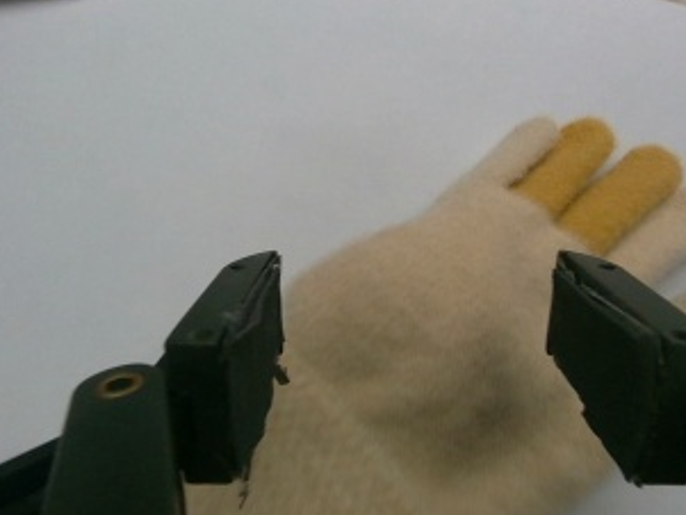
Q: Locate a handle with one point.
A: This image doesn't seem to have a handle in it.
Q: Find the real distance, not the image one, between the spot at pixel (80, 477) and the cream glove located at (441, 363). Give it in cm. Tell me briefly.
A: Somewhere around 8.0 centimeters.
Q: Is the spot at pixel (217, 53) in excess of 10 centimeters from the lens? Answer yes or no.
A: Yes.
